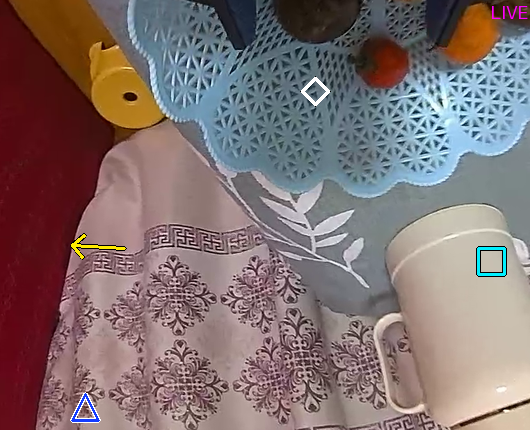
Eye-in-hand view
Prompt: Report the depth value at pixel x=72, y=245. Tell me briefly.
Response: The depth of pixel x=72, y=245 is 38.8 inches.

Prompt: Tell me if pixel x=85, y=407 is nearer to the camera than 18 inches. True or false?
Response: False.

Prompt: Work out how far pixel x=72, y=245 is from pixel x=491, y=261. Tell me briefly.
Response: A straight line from pixel x=72, y=245 to pixel x=491, y=261 would be 37.0 inches long.

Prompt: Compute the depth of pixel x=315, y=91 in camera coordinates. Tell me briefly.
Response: The range from the camera to pixel x=315, y=91 is 8.8 inches.

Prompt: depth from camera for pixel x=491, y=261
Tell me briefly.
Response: Relative to the camera, pixel x=491, y=261 sits at a depth of 12.8 inches.

